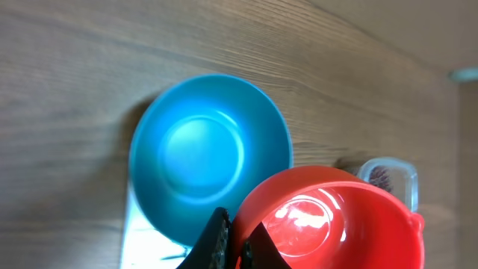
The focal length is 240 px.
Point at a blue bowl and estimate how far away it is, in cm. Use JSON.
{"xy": [211, 145], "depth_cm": 29.6}
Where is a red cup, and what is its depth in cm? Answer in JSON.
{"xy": [340, 225], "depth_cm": 11.1}
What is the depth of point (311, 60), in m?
0.44
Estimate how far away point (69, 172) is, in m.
0.26
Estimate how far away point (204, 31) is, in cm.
33.8
